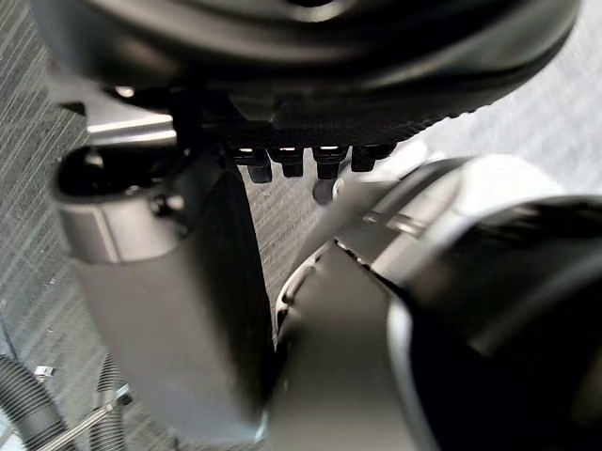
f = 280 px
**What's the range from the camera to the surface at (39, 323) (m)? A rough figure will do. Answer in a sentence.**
Relative to the camera, the surface at (39, 323) sits at a depth of 0.76 m.

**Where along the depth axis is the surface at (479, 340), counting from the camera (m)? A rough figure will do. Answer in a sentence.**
The distance between the lens and the surface at (479, 340) is 0.08 m.

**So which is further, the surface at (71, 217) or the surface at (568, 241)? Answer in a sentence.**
Measured from the camera, the farther of the surface at (71, 217) and the surface at (568, 241) is the surface at (568, 241).

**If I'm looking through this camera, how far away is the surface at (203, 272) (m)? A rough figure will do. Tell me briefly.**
The surface at (203, 272) sits 0.05 m from the camera.

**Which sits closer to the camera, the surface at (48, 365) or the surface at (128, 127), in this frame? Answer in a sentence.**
Looking at the surface at (48, 365) and the surface at (128, 127), what sits nearer the lens is the surface at (128, 127).

